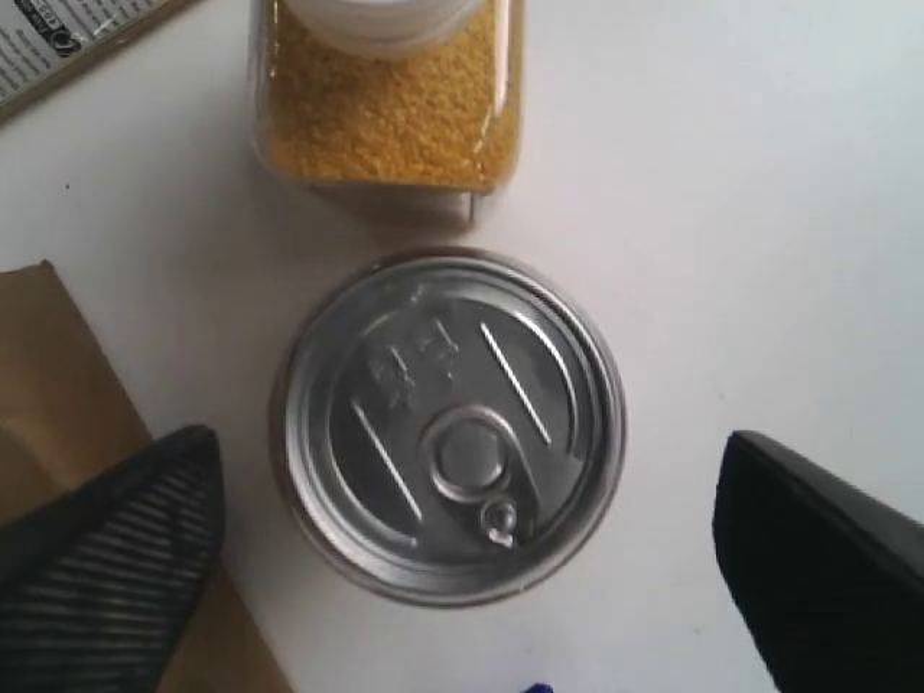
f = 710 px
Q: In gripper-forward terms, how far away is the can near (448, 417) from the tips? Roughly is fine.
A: 3 centimeters forward.
